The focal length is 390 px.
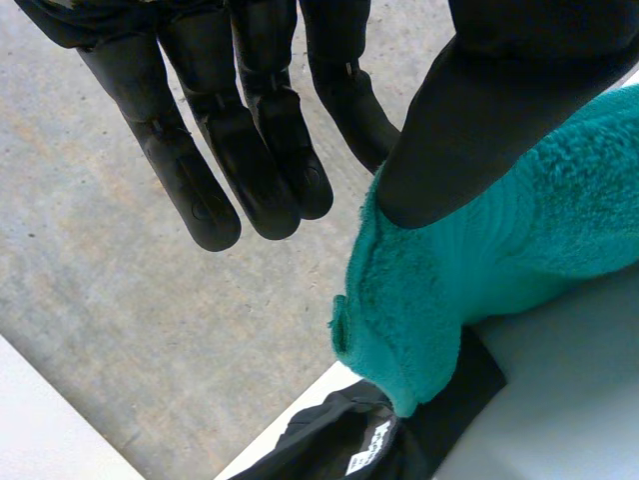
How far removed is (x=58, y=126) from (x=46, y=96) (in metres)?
0.049

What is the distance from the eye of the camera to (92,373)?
0.598 m

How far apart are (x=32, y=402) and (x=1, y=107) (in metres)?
0.435

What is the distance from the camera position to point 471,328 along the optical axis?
41.3cm

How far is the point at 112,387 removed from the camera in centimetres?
60.3

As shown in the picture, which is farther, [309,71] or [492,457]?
[309,71]

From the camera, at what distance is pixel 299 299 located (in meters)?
0.654

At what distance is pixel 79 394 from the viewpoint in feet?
1.950

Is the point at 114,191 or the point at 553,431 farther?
the point at 114,191

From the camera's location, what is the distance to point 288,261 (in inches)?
25.66

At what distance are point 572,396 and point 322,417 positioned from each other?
0.637 feet

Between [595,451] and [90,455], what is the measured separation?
0.611m

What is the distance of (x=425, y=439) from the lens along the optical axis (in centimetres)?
31.8

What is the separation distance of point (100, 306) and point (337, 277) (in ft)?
1.239

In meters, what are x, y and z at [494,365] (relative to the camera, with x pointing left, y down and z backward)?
(-0.154, 0.108, -0.344)

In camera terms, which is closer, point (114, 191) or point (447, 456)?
point (447, 456)

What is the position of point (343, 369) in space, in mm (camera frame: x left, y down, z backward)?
(-37, 197, -611)

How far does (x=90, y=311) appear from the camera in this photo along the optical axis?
600 millimetres

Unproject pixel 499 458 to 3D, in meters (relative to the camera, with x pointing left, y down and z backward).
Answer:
(-0.125, 0.150, -0.271)

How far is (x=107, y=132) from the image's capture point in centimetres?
60.9

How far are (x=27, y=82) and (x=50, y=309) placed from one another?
13.66 inches
